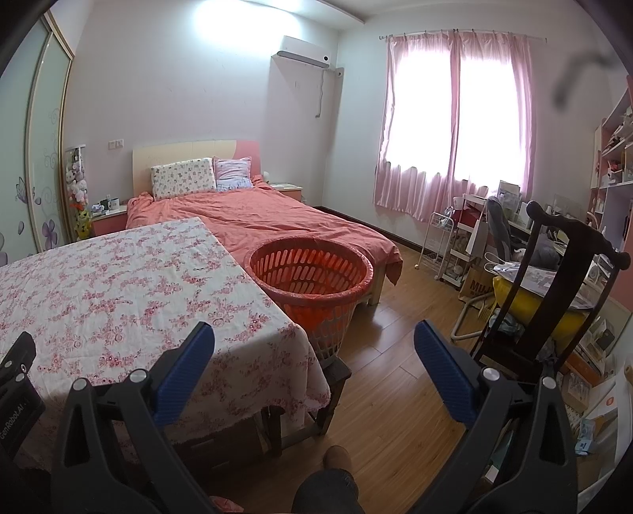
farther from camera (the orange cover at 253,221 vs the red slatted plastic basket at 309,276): The orange cover.
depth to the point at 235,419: 31 cm.
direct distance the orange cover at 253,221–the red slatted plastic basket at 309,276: 103 cm.
